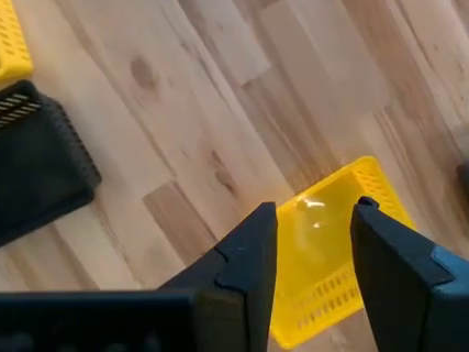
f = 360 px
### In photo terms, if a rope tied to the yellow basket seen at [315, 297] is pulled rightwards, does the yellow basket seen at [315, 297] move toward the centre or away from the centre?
away from the centre

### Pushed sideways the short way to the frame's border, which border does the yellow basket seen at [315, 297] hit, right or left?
right

